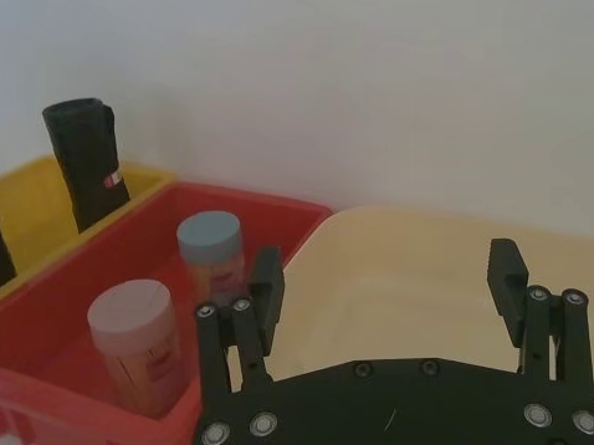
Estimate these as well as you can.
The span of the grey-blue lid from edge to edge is 4.7 centimeters.
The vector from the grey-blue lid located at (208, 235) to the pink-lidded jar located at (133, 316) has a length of 9.2 centimeters.
